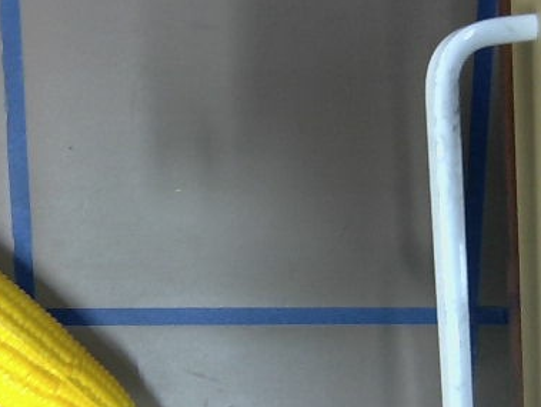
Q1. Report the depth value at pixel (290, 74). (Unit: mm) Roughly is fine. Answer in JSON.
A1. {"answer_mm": 343}

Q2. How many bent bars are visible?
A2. One bent bar.

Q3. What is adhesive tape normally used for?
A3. It is normally used for sticking things together or marking out areas on a surface.

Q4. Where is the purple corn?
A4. The corn is yellow, not purple, and it is in the lower left corner.

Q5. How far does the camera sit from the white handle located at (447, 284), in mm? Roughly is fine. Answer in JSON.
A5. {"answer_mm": 212}

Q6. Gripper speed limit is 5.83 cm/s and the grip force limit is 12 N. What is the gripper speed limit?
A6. The gripper speed limit is 5.83 cm/s.

